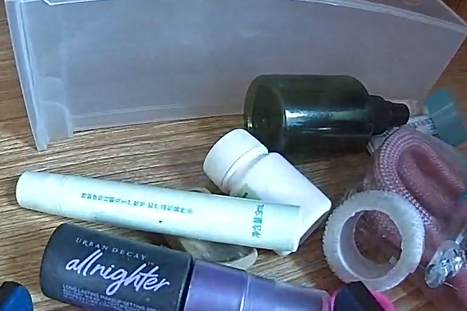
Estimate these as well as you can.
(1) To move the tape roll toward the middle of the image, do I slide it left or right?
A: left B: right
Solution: A: left
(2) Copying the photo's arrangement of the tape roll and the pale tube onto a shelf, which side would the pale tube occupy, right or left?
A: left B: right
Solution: A: left
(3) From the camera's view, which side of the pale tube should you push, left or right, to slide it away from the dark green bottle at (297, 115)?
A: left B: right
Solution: B: right
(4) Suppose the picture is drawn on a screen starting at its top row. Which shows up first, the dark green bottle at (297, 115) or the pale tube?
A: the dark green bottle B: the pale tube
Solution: A: the dark green bottle
